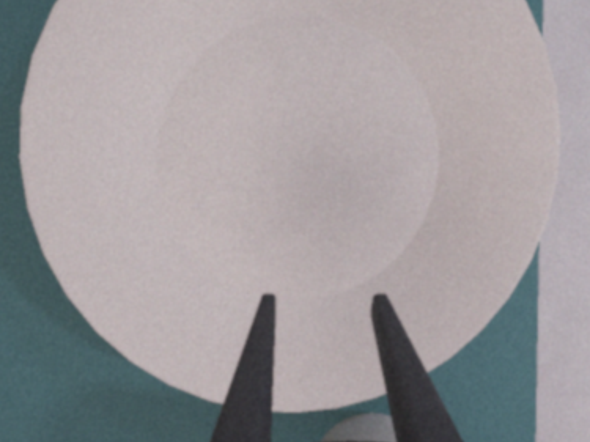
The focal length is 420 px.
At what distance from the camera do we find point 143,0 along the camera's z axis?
7.34 inches

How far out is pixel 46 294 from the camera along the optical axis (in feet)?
0.737

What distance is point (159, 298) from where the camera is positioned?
8.62 inches

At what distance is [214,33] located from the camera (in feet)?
0.663

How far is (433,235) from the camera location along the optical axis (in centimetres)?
23.6

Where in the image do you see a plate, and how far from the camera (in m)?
[288,131], 0.217 m

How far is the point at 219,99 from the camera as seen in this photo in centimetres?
21.0

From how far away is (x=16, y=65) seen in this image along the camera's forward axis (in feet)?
0.654
